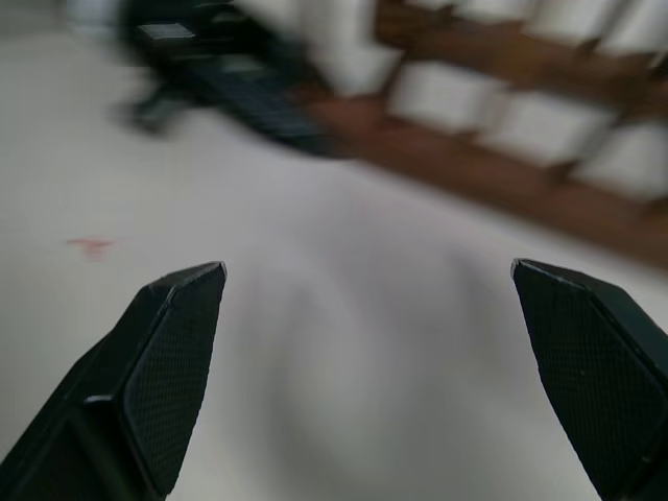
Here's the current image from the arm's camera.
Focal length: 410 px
From the viewpoint, the surface at (456,197) is farther than the surface at (344,334) by approximately 4.3 centimeters.
Relative to the camera, the surface at (517,211) sits at a depth of 18.7 centimeters.
In camera coordinates, the surface at (352,392) has a depth of 13.9 centimeters.
